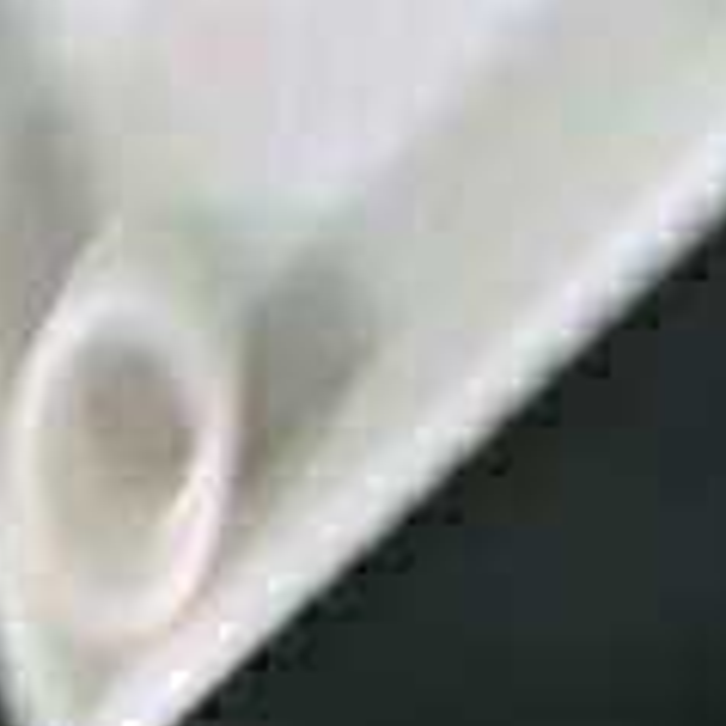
Q: Does the camera see the spot at (x=655, y=198) from a shorter distance than the spot at (x=356, y=710)? (Y/N)
A: Y
Q: Please verify whether the lens is less than 300 millimetres from the spot at (x=424, y=485). (Y/N)
A: Y
Q: Tell me the distance from the camera to the spot at (x=27, y=472). [mm]
A: 162 millimetres
Q: what's the real distance the spot at (x=356, y=710) to the spot at (x=655, y=198)
[mm]
A: 78 millimetres
Q: Depth reading at the spot at (x=106, y=472) (mm)?
A: 175 millimetres
Q: depth from camera for the spot at (x=643, y=137)
[mm]
A: 167 millimetres
Q: If you stretched a string from the spot at (x=27, y=472) straight to the spot at (x=424, y=485), how long would it be (mm)?
A: 70 millimetres
